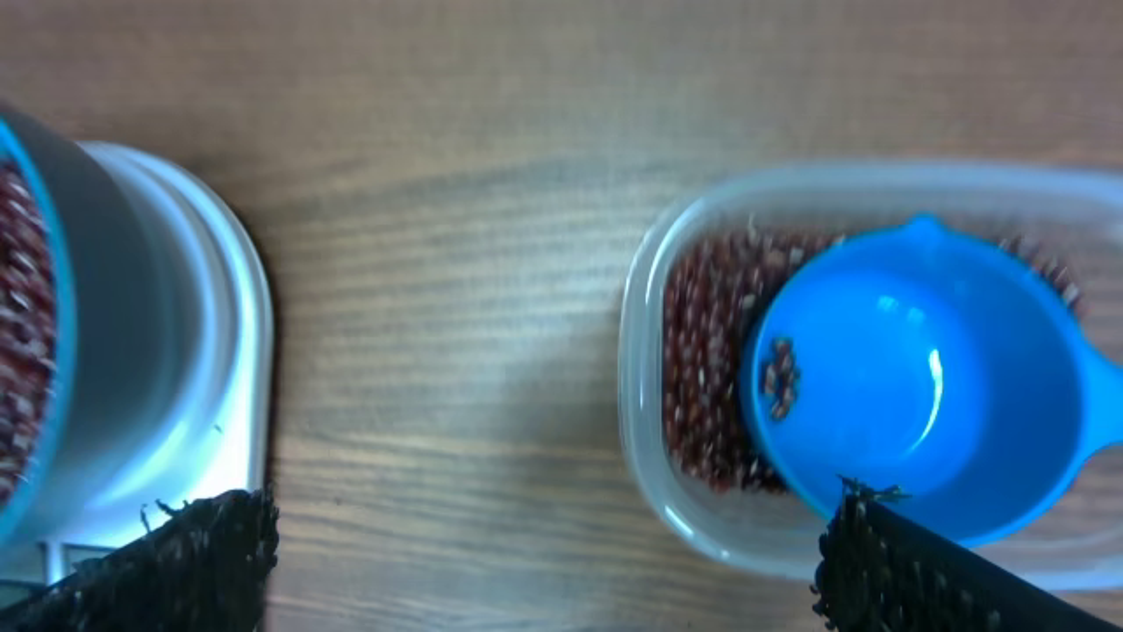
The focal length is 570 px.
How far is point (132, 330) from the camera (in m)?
0.166
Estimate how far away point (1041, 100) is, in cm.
22.6
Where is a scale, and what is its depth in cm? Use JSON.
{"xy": [220, 394], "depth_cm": 21.9}
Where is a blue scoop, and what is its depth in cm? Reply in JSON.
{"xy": [957, 406], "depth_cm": 18.5}
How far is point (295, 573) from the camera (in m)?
0.239
